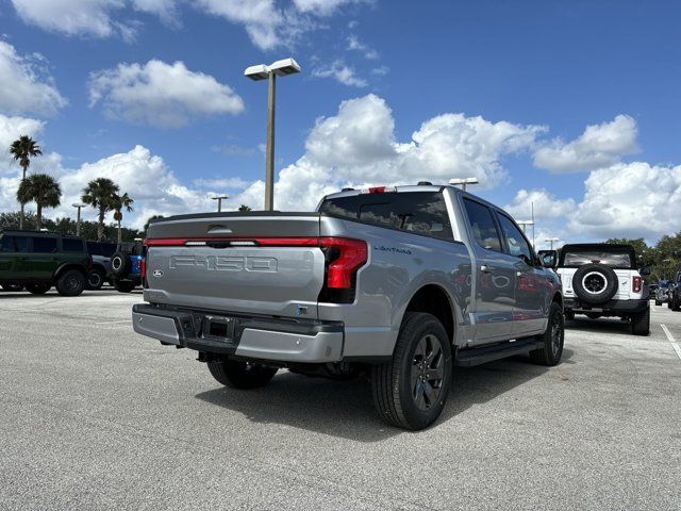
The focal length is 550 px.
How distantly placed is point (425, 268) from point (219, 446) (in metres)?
1.85

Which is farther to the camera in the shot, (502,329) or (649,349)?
(649,349)

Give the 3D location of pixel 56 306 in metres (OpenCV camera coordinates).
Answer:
(-7.16, 1.28, 13.99)

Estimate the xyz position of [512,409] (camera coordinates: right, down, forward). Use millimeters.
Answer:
(1457, 1304, 4699)

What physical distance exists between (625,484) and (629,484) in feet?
0.09

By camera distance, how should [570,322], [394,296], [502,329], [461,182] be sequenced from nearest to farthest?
[394,296] → [502,329] → [570,322] → [461,182]

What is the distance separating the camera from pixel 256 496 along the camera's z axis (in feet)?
9.16

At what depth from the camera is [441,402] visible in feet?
13.8

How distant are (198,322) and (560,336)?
5.17 metres

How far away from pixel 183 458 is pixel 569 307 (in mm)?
9606

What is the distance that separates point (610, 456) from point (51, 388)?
4.57 metres

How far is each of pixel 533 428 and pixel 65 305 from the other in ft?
43.6

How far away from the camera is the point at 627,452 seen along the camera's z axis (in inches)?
143

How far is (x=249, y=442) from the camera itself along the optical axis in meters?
3.62

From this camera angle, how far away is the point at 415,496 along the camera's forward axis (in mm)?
2848

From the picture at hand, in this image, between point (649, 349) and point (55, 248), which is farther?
point (55, 248)

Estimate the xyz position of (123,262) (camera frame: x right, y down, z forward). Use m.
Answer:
(-8.08, 0.26, 20.69)

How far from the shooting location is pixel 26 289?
20.6 meters

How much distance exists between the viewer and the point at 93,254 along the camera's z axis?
22891mm

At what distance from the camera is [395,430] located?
3980 millimetres

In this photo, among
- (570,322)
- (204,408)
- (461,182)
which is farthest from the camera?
(461,182)

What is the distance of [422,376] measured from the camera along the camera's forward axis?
411cm

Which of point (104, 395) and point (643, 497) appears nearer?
point (643, 497)
